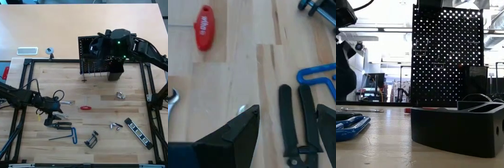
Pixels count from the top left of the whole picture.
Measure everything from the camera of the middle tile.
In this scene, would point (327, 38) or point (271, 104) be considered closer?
point (271, 104)

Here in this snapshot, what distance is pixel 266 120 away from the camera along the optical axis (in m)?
0.20

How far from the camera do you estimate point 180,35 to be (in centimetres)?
23.4

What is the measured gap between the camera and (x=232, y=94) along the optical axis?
206mm

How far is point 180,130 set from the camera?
186mm

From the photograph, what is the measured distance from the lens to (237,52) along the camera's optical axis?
231mm

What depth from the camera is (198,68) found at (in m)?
0.22

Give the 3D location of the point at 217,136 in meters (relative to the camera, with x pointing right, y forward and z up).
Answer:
(-0.014, 0.064, -0.021)

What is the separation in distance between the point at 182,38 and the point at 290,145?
207 mm

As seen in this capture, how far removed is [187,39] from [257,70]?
0.359 feet

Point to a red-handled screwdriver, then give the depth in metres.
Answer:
(203, 34), 0.221 metres

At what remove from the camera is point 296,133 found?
18.4cm

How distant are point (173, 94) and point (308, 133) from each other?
0.17m

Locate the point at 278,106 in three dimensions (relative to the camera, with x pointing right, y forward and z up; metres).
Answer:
(0.036, 0.203, -0.030)

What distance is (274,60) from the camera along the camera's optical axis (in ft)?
0.76

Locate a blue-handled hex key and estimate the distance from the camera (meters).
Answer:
[326,78], 0.219 meters

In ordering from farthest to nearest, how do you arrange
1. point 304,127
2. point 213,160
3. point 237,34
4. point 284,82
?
point 237,34 > point 284,82 > point 304,127 > point 213,160

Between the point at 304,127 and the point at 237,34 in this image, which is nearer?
the point at 304,127

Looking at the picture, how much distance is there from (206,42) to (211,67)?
0.115ft

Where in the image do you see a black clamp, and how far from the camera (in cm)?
(331, 13), 25.5 cm
